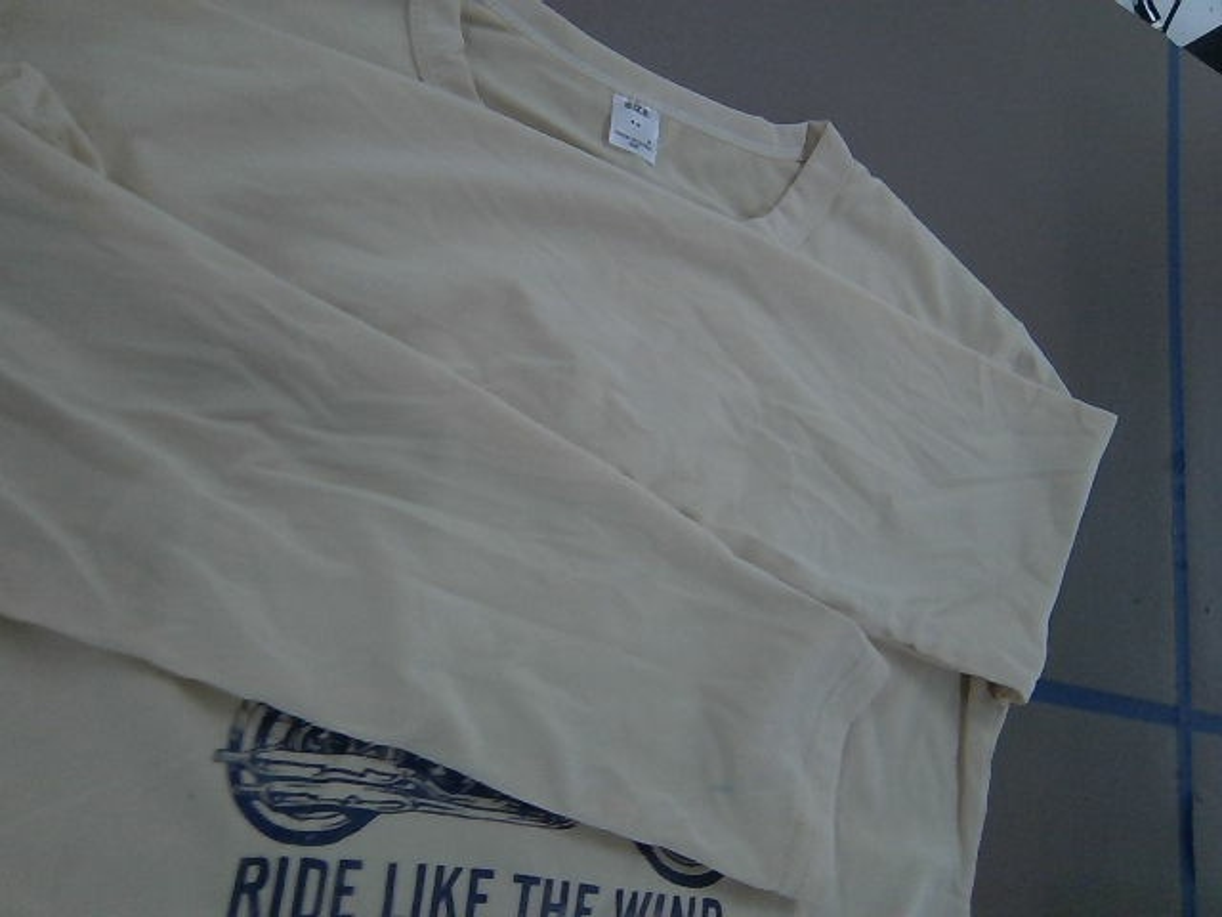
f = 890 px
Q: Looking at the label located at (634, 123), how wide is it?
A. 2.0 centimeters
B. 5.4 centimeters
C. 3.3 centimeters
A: A
